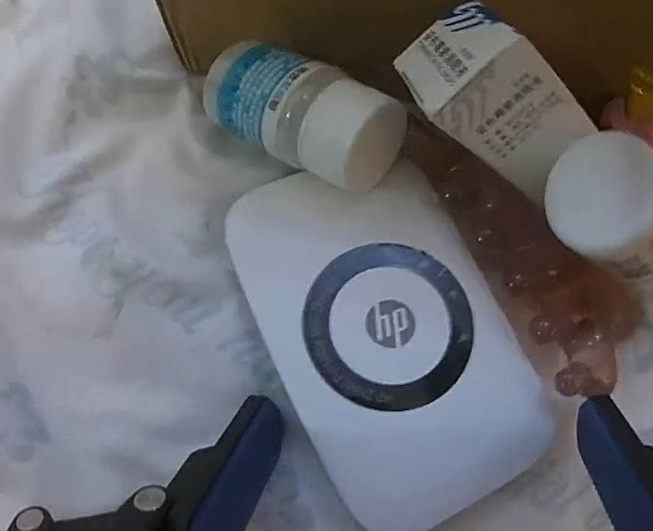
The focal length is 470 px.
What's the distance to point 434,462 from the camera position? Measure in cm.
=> I'd say 10.4 centimetres.
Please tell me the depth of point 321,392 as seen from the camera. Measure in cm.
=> Depth: 11.0 centimetres.
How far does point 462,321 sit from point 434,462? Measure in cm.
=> I get 3.6 centimetres.
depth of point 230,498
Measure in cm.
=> Roughly 8.4 centimetres from the viewpoint.
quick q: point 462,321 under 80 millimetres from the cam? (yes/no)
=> No
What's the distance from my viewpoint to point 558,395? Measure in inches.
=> Looks like 4.5 inches.
